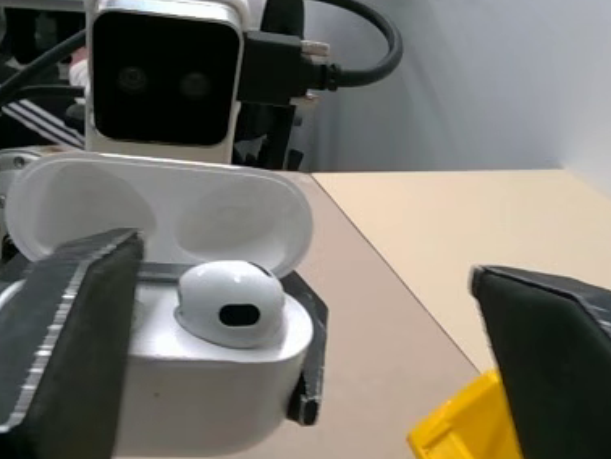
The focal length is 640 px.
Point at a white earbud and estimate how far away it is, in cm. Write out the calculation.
Location: (231, 299)
Opposite edges: (179, 298), (284, 310)
Size in the image = √((284 - 179)² + (310 - 298)²) = 106 px
Real size ≈ 2.1 cm
Depth = focal length · real size / size in the image = 640 · 2.1 / 106 = 12.7 cm
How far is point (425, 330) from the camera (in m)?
0.51
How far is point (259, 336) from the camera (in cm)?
12.4
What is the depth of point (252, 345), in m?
0.12
